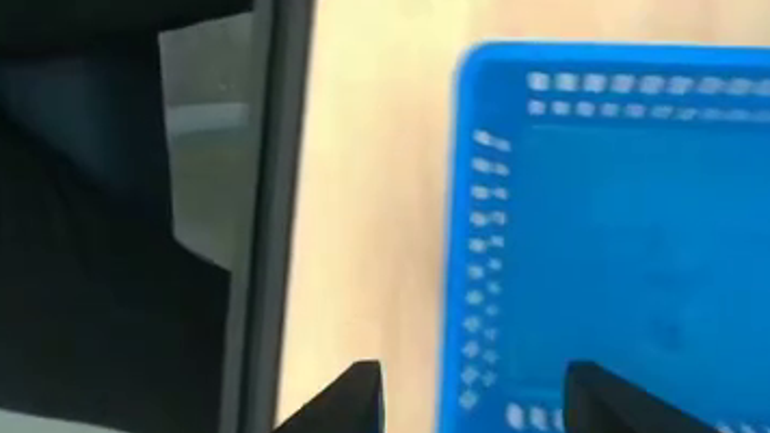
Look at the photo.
**Question:** Moving forward 200 millimeters along where it's aimed, does the hand stay short of the loose blue basket at (768, 263)? (Y/N)
**Answer:** N

**Question:** How much left-right adjustment before the fingers are lined up with the loose blue basket at (768, 263)? Use millimeters.
**Answer:** right by 95 millimeters

